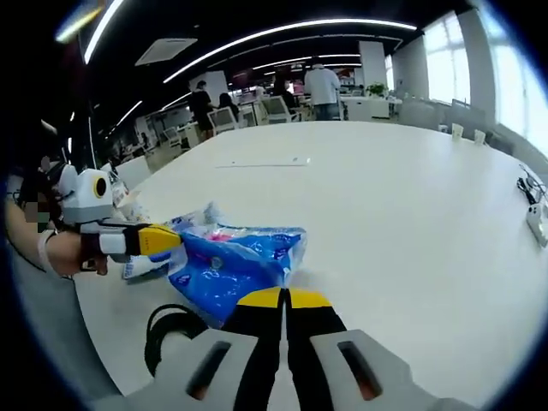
**How far from the camera would you say the spot at column 407, row 314 is?
Options: 9.2 in | 4.9 in | 17.2 in | 2.6 in**
4.9 in

**How far away from the viewer does the spot at column 366, row 196 sit?
Options: 19.2 in | 11.5 in**
11.5 in

**What's the 3D distance the spot at column 318, row 108 to the spot at column 366, row 196?
Options: 59.9 in | 101.4 in**
101.4 in

**What's the distance to the spot at column 318, row 108 from the camera position?
Options: 33.0 in | 93.5 in | 55.6 in**
93.5 in

**Distance of the spot at column 376, row 271 from the lens?
Options: 15.3 in | 7.0 in | 10.3 in | 4.7 in**
7.0 in

